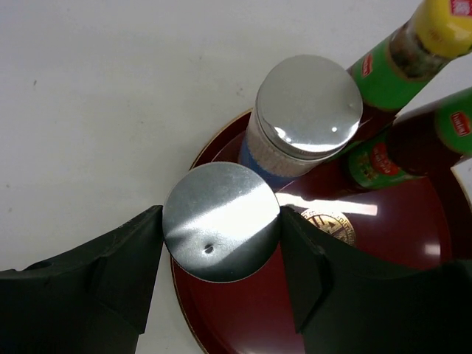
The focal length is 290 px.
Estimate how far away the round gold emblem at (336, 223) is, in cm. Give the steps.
Real span: about 5.5 cm
Edges: (308, 209), (355, 233)
Span in pixels = sqrt((355 - 308)^2 + (233 - 209)^2) = 53 px
Distance = focal length * real span / span in pixels = 290 * 5.5 / 53 = 30.1 cm
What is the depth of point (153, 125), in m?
0.304
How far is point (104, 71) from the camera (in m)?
0.311
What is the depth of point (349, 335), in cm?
6.7
